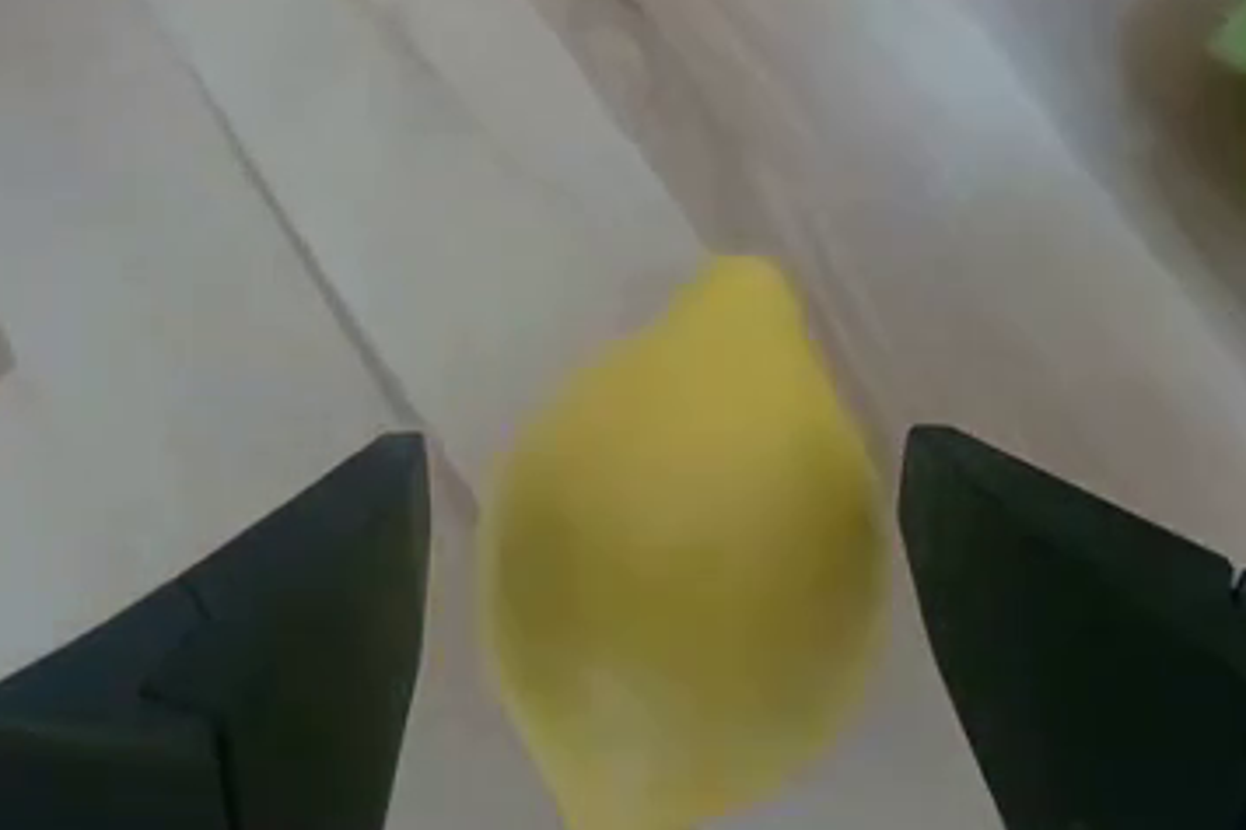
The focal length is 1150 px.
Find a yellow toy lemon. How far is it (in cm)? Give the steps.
Location: (684, 558)
Opposite edges: (587, 364), (784, 782)
Size in pixels = √((784 − 587)² + (782 − 364)²) = 462 px
Physical size ≈ 4.7 cm
Depth = focal length × physical size ÷ size in pixels = 1150 × 4.7 ÷ 462 = 11.7 cm
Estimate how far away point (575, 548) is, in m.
0.116
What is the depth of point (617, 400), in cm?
11.9
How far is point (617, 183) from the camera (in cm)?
14.8
